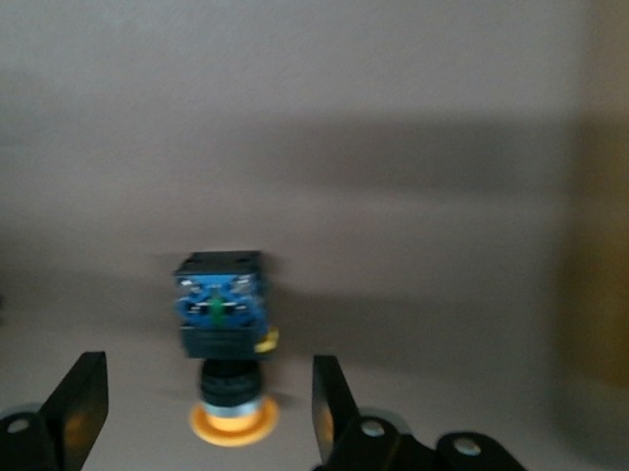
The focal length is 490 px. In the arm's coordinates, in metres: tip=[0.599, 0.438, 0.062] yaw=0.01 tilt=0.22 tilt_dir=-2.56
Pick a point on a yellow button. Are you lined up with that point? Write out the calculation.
Yellow button: pixel (221, 331)
Going straight down, the gripper lands at: (231, 329)
Gap right in the picture ≈ -0.004 m
Gap up in the picture ≈ -0.001 m
Picture right, in the arm's axes = (cos(yaw), sin(yaw)) = (cos(0.01), sin(0.01)) = (1.000, 0.010)
Picture up, in the arm's axes = (-sin(yaw), cos(yaw)) = (-0.010, 1.000)
Move = gap right · picture right + gap up · picture up = -0.004 · (1.000, 0.010) + (-0.001) · (-0.010, 1.000) = (-0.004, -0.001) m
New position = tip + move = (0.599, 0.438) + (-0.004, -0.001) = (0.595, 0.437) m
Distance to move = √((-0.004)² + (-0.001)²) = 0.004 m
Lined up (within 0.02 m)? 0.004 < 0.02, so yes
